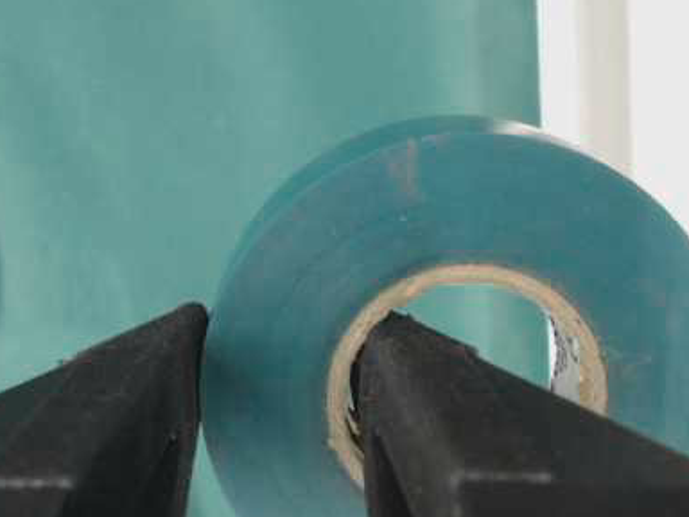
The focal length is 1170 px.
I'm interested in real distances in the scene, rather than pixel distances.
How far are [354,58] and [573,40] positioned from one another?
7.1 cm

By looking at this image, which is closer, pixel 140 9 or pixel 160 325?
pixel 160 325

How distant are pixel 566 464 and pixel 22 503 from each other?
4.2 centimetres

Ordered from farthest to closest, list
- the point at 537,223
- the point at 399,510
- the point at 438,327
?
the point at 438,327, the point at 537,223, the point at 399,510

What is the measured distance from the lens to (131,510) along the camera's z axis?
0.109m

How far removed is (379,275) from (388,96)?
246mm

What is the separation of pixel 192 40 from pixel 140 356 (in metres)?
0.266

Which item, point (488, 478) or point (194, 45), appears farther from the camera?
point (194, 45)

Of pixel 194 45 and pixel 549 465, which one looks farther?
pixel 194 45

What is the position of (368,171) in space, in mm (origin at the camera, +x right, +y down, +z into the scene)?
(3, -10, 141)

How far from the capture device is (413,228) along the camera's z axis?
14.3cm

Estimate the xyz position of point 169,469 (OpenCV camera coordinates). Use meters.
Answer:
(-0.020, 0.024, 0.130)

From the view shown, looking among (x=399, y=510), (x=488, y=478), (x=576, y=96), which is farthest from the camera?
(x=576, y=96)

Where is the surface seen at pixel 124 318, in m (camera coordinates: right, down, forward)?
(-0.073, 0.020, 0.386)

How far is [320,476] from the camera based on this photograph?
152 mm

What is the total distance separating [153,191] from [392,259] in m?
0.247

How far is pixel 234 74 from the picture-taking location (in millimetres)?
377

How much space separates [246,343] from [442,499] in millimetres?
60

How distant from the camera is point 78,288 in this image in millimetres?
382

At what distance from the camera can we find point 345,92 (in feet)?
1.253

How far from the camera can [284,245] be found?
14.2 cm

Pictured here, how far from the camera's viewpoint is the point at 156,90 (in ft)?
1.228

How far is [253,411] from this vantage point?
149 mm
